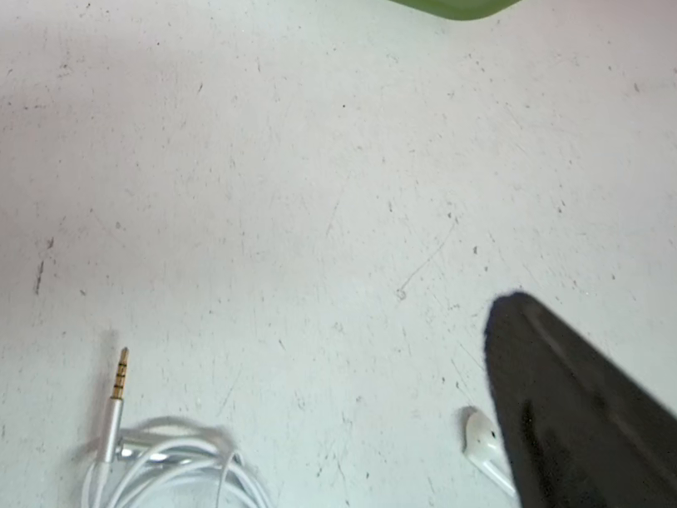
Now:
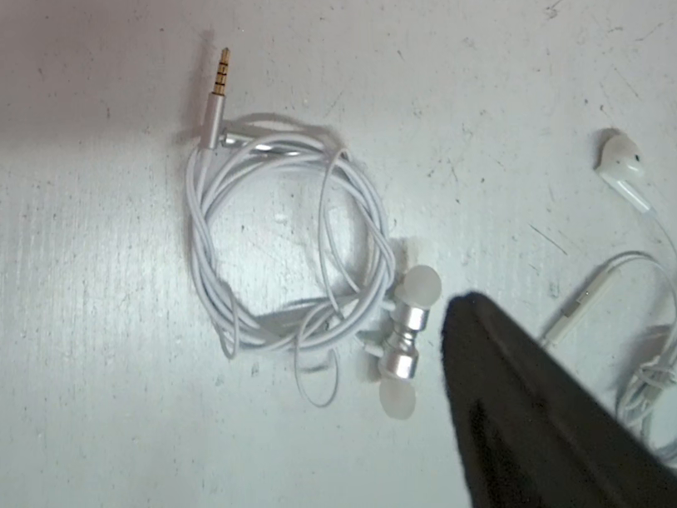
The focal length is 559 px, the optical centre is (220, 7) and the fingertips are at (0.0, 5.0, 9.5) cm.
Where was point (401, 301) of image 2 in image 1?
out of view
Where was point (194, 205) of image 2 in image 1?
out of view
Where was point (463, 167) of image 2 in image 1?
[348, 462]
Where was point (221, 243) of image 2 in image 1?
out of view
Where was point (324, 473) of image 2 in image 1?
out of view
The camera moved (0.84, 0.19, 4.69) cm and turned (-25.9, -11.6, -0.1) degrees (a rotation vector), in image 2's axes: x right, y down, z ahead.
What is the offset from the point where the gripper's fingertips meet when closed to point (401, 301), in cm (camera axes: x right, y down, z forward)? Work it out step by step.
Match in image 1: out of view, so can't triangulate
Depth ≈ 19.5 cm
Right of the camera ≈ 6.3 cm
Down from the camera ≈ 9.6 cm
Offset = (right, down, depth) - fingertips = (6.3, 9.6, 19.5) - (0.0, 5.0, 9.5) = (6.3, 4.6, 10.0) cm
Would closing now pinch that exact spot? no
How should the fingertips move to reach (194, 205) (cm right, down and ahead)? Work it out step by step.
Match in image 1: out of view, so can't triangulate
Depth ≈ 17.8 cm
Right of the camera ≈ -0.9 cm
Down from the camera ≈ 5.9 cm
Offset = (right, down, depth) - fingertips = (-0.9, 5.9, 17.8) - (0.0, 5.0, 9.5) = (-0.9, 0.9, 8.3) cm
Would closing now pinch that exact spot? no
